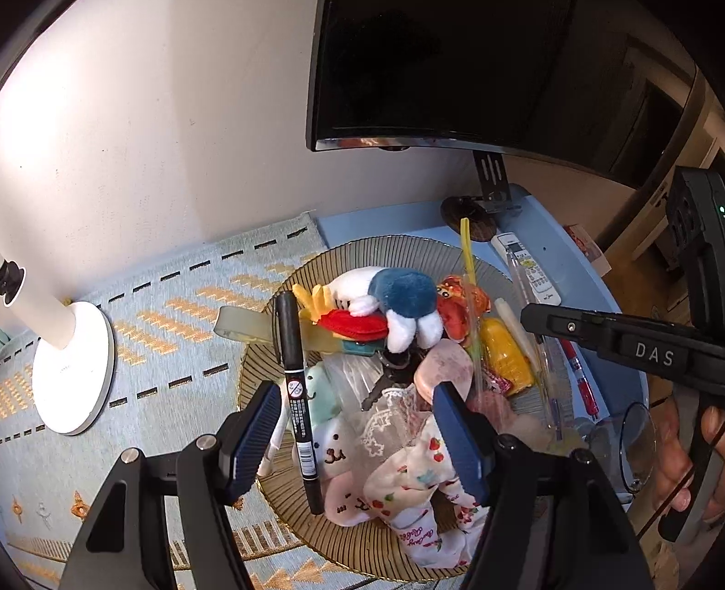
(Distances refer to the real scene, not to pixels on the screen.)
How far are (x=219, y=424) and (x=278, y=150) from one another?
26.7 cm

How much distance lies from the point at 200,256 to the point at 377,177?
242mm

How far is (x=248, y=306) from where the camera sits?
10.47 inches

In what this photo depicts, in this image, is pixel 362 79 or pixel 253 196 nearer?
pixel 362 79

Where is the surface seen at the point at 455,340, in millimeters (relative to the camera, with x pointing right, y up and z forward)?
(65, -31, 187)

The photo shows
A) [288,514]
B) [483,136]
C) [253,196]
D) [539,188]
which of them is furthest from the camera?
[539,188]

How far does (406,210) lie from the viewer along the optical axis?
0.40 metres

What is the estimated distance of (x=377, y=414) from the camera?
0.488 ft

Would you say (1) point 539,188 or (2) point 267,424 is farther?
(1) point 539,188

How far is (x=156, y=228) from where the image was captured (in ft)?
0.80

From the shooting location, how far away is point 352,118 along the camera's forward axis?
0.509 feet

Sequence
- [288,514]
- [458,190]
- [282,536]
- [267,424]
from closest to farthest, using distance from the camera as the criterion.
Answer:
[267,424]
[288,514]
[282,536]
[458,190]

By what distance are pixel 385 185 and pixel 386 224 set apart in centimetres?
5.6

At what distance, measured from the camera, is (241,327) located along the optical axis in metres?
0.15

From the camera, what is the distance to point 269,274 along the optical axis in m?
0.29

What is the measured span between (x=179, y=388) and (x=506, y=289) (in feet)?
1.07

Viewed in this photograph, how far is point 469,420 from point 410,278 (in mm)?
88

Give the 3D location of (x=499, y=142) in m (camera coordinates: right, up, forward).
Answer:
(0.132, 0.149, 0.222)

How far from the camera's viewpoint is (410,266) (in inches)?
10.62

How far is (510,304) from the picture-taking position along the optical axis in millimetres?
251

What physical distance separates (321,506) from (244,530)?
0.10 meters

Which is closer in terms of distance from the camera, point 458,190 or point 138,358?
point 138,358

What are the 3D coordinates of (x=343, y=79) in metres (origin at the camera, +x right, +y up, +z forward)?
(-0.010, 0.127, 0.130)
